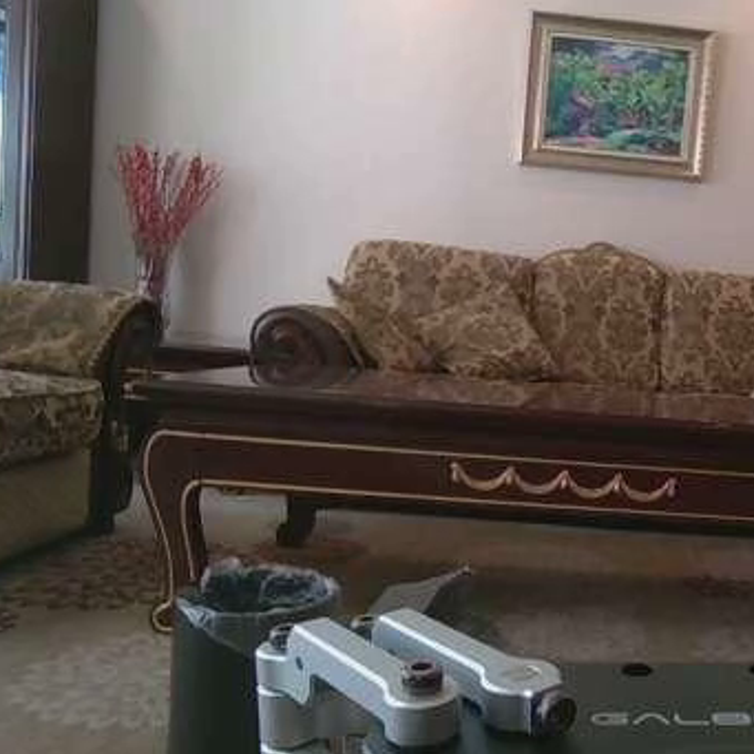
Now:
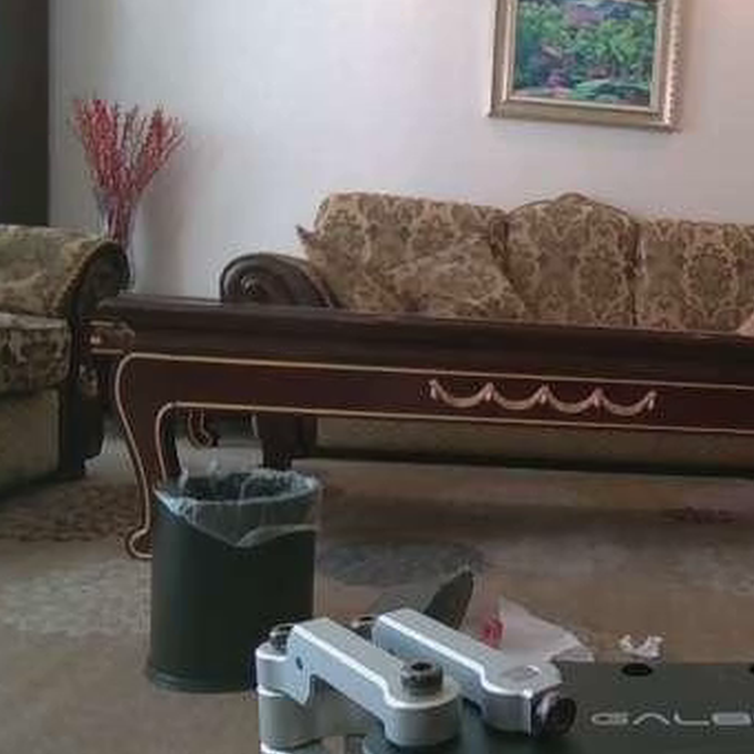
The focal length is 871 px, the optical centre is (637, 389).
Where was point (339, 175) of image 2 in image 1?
[370, 223]
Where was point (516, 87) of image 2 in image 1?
[547, 136]
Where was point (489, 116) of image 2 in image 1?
[520, 164]
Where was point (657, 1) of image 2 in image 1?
[690, 53]
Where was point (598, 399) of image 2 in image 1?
[617, 484]
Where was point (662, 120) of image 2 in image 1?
[691, 170]
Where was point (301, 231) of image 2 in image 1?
[332, 282]
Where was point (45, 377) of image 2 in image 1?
[78, 438]
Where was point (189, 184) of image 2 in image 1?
[224, 227]
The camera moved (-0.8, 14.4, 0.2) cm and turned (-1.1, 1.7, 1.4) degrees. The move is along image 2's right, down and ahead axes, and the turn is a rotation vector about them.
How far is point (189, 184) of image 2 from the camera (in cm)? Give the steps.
In image 1: (224, 227)
Lens distortion: small
Corrected for the turn = (224, 227) rotated by (1.1, -1.7, -1.4) degrees = (186, 218)
Disparity in y = 218 - 184 = 34 px
Pixels from centre = 218 - 389 = -171 px
Depth = (focal length * move down - pixels from centre * move ahead) / disparity = (871 * 14.4 - (-171) * 0.2) / 34 = (12542.4 - (-34.2)) / 34 = 12576.6 / 34 = 369.9 cm
